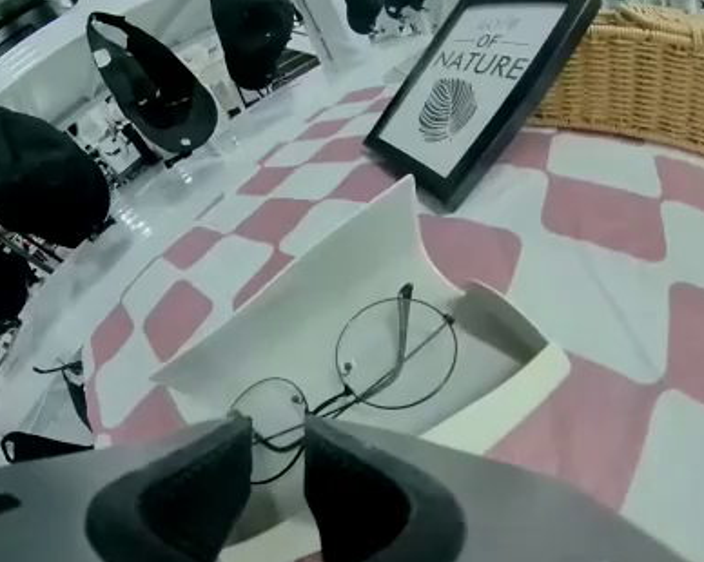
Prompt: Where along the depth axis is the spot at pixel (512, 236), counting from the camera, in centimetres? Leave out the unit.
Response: 16.5

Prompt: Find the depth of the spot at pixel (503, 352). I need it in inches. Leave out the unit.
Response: 4.9

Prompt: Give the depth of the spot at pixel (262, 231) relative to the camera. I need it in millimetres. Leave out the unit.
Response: 256

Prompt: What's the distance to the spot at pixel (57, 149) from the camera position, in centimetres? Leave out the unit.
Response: 18.1

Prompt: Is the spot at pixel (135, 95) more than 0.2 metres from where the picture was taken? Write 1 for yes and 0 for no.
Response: 1

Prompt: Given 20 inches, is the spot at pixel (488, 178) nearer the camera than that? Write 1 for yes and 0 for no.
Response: 1

